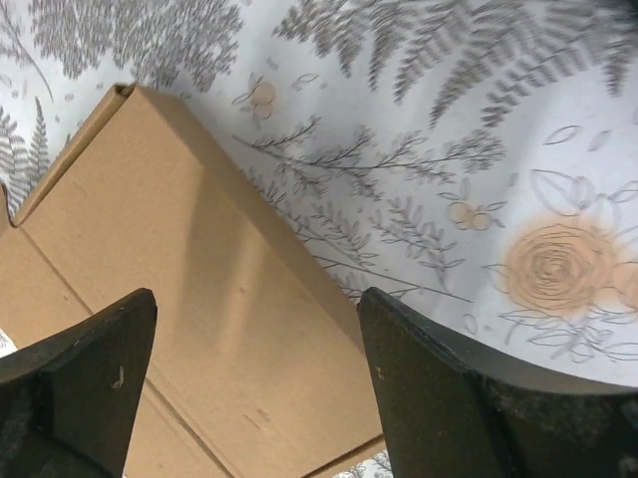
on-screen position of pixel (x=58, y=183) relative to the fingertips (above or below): Above
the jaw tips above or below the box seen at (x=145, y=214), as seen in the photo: Below
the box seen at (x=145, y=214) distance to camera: 18.1 centimeters
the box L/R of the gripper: Left
